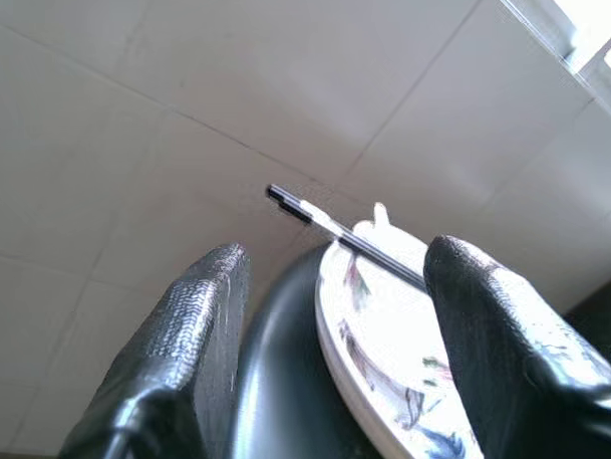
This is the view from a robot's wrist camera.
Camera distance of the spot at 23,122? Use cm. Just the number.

37.1

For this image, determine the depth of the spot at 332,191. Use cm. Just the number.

48.2

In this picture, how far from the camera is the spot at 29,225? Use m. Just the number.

0.447

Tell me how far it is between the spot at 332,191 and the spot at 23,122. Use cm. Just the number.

31.7

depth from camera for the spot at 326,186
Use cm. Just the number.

47.6

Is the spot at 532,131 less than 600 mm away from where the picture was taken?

Yep.

